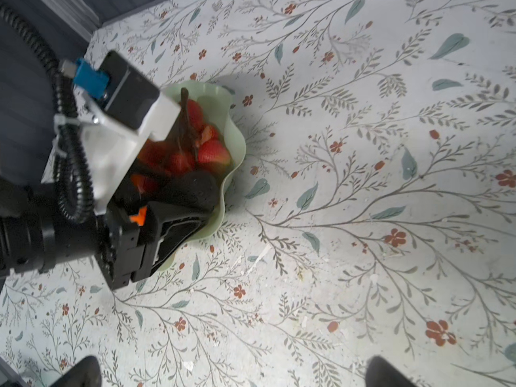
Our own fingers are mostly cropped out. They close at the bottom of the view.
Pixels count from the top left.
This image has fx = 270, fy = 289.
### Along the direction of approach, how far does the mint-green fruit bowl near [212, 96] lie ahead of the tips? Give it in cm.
~27.3 cm

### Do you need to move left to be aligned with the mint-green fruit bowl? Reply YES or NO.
YES

